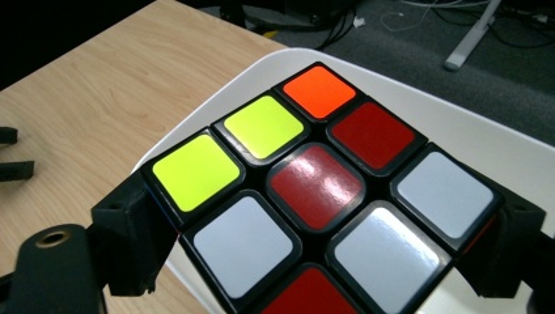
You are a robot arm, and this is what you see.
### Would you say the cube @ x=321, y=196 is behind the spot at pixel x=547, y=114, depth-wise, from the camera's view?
no

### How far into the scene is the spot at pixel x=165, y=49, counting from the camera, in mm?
493 millimeters

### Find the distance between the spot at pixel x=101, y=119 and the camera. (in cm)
40.9 centimeters

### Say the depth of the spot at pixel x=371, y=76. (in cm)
21.0 centimeters

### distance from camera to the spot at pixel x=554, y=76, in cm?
128.3 centimeters

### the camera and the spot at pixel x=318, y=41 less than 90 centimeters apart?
no

